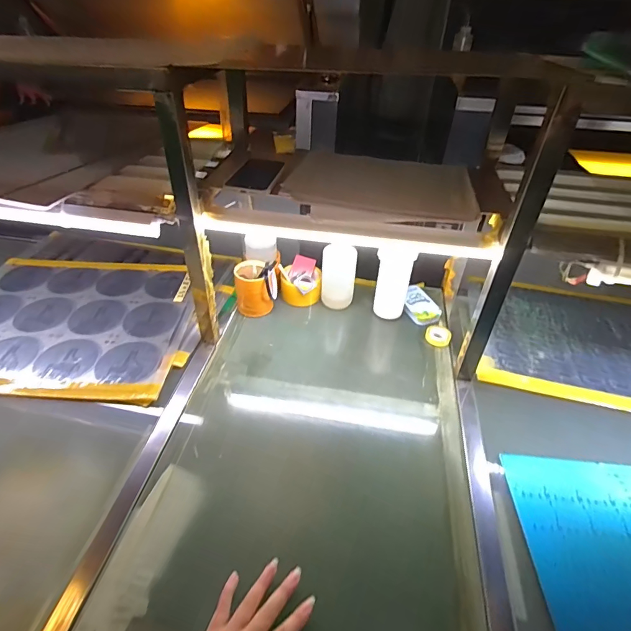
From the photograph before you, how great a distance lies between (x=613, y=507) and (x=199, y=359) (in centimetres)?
71.0

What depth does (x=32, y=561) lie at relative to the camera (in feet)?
1.930

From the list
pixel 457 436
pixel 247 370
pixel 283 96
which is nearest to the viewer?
pixel 457 436

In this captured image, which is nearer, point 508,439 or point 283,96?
point 508,439

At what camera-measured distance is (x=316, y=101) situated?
1.482m

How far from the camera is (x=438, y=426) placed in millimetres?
704

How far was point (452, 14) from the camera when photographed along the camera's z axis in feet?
6.182

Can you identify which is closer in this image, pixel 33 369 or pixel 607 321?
pixel 33 369

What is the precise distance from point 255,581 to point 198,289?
463mm

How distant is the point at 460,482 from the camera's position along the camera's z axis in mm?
632

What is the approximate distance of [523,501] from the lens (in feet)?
2.024

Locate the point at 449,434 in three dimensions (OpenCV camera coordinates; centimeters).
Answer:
(22.4, 19.8, 69.1)

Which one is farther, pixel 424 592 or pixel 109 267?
pixel 109 267

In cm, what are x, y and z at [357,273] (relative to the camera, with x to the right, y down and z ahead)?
(9.2, -9.9, 88.2)

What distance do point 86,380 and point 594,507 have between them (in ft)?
2.779

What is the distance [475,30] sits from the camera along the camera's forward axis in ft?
5.807

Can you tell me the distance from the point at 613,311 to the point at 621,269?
1.650 feet

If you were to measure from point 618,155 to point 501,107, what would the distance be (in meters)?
1.692

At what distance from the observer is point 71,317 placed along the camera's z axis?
0.828 metres

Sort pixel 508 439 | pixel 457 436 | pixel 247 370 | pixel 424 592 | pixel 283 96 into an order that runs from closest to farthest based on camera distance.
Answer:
pixel 424 592 → pixel 457 436 → pixel 247 370 → pixel 508 439 → pixel 283 96

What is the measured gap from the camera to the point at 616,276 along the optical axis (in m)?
0.580

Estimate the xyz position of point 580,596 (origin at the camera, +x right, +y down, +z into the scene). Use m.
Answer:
(0.331, 0.350, 0.535)

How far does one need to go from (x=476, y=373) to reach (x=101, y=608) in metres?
0.685
